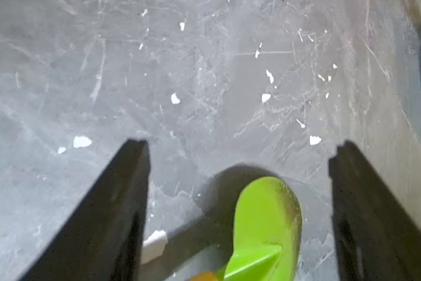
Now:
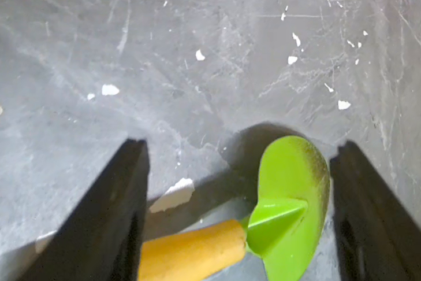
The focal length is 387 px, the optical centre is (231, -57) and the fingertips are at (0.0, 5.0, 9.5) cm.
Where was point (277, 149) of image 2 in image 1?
[252, 192]
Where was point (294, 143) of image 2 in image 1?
[268, 184]
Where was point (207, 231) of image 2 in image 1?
out of view
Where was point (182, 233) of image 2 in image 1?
out of view
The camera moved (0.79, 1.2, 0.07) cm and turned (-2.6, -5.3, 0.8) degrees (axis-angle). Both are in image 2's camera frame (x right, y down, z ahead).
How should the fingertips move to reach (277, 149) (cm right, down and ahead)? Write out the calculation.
In image 1: (252, 192)
Lens distortion: small, but non-square pixels can throw off triangulation
Estimated depth: about 23.7 cm
Right of the camera: about 2.8 cm
Down from the camera: about 11.8 cm
From the fingertips = (right, down, depth) - fingertips = (2.8, 11.8, 23.7) - (0.0, 5.0, 9.5) = (2.8, 6.8, 14.2) cm
Would closing now pinch that exact spot? no
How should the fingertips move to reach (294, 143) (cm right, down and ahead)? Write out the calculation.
In image 1: (268, 184)
Lens distortion: small, but non-square pixels can throw off triangulation
Estimated depth: about 25.3 cm
Right of the camera: about 4.1 cm
Down from the camera: about 12.3 cm
From the fingertips = (right, down, depth) - fingertips = (4.1, 12.3, 25.3) - (0.0, 5.0, 9.5) = (4.1, 7.3, 15.8) cm
Would closing now pinch that exact spot? no
